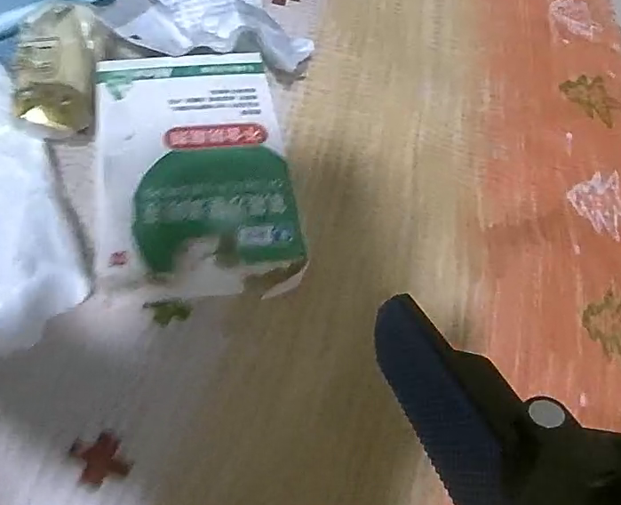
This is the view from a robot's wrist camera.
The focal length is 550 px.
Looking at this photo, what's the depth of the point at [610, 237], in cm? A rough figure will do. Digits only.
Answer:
24
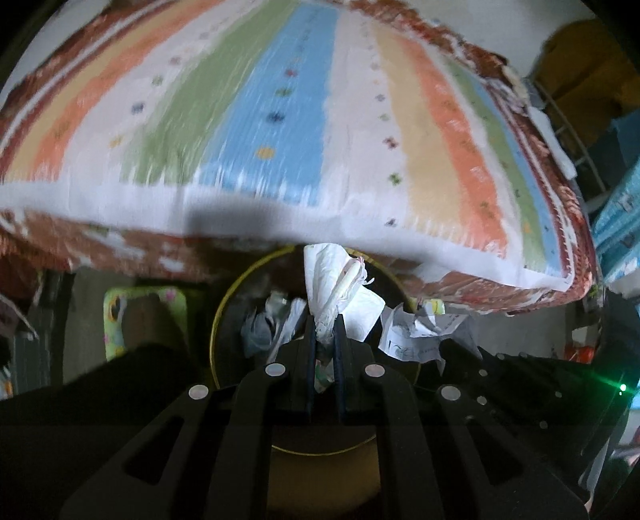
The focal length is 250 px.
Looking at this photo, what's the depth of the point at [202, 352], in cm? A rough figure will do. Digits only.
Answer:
44
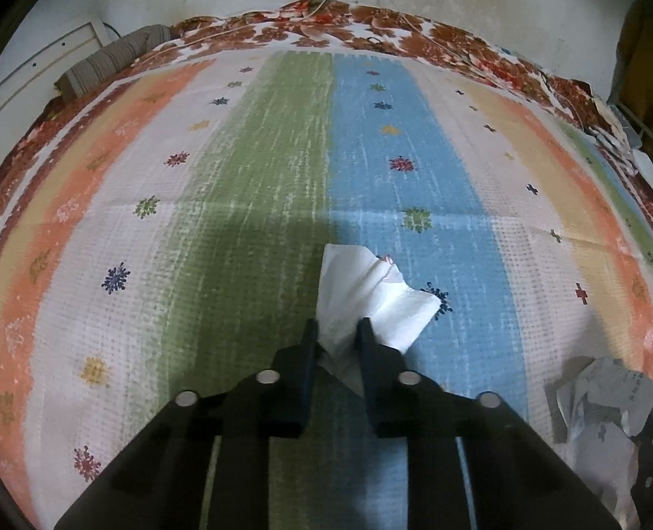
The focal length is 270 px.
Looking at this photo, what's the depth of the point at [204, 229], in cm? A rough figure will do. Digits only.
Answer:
15
